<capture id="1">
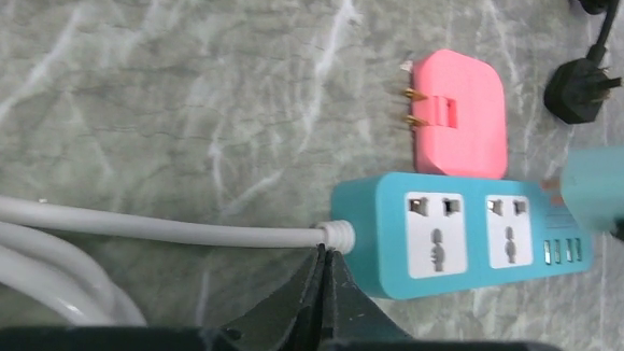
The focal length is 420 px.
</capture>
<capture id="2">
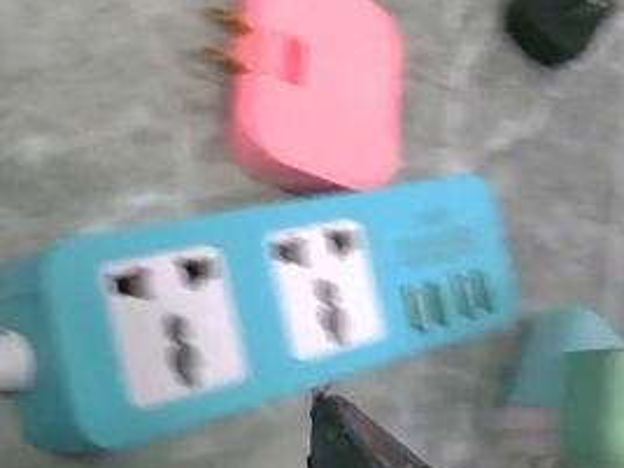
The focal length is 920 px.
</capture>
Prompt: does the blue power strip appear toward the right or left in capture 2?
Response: left

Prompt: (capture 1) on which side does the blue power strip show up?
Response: right

